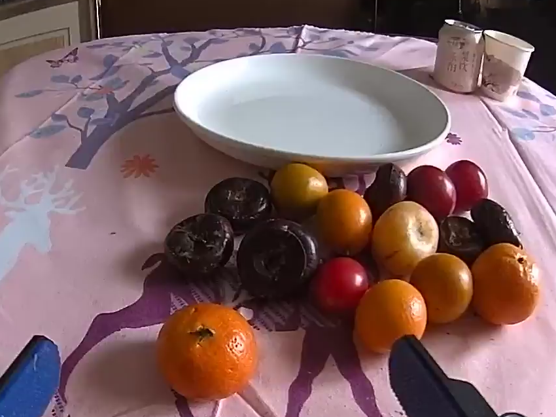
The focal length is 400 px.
If y increases upward from the bottom of the image, is the y of the dark brown passion fruit at column 278, row 259 minus the y of the paper cup positive or negative? Answer: negative
In a horizontally flipped copy of this image, which side of the dark brown passion fruit at column 278, row 259 would the paper cup be on, right or left? Answer: left
If this photo were printed on thin paper and viewed through the back against a light, would the dark brown passion fruit at column 278, row 259 appear to the left or right of the paper cup? Answer: right
Trimming the picture strip by strip from its bottom, does the paper cup survive longer than the dark brown passion fruit at column 278, row 259? Answer: yes
Would the paper cup need a longer hook than the dark brown passion fruit at column 278, row 259 to pull it in to the camera? Answer: yes
